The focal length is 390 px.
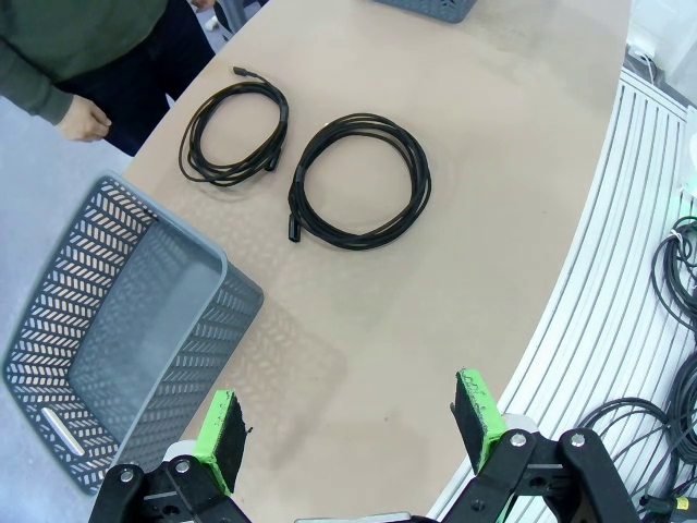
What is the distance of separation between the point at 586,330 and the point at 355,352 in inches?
15.04

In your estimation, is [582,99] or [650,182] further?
[650,182]

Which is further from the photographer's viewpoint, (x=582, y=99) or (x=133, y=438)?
(x=582, y=99)

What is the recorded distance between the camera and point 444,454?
1.268 ft

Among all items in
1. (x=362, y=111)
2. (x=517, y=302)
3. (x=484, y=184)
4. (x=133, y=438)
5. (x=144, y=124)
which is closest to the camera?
(x=133, y=438)

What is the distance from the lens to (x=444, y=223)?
1.443 ft

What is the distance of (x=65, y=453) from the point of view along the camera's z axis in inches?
12.54

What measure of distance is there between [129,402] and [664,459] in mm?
832

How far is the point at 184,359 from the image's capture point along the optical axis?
1.083 ft

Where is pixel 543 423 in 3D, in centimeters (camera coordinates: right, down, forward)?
(28.3, 21.3, 51.9)

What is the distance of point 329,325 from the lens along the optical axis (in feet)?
1.405

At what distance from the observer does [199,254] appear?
0.459 meters

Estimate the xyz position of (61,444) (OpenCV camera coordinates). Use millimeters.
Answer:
(-330, 182, 326)

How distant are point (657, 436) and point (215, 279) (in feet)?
2.382

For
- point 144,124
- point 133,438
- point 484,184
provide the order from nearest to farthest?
point 133,438 < point 484,184 < point 144,124

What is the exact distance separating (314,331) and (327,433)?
112 millimetres

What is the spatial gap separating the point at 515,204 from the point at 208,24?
1828 mm

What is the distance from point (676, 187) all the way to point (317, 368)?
2.394 feet

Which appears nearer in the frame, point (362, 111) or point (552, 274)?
point (552, 274)

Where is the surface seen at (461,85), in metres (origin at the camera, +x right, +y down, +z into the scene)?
(0.144, -0.268, 0.479)

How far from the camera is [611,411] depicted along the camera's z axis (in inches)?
19.83

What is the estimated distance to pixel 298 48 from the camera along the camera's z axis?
0.520 metres

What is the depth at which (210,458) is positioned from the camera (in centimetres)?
9.7
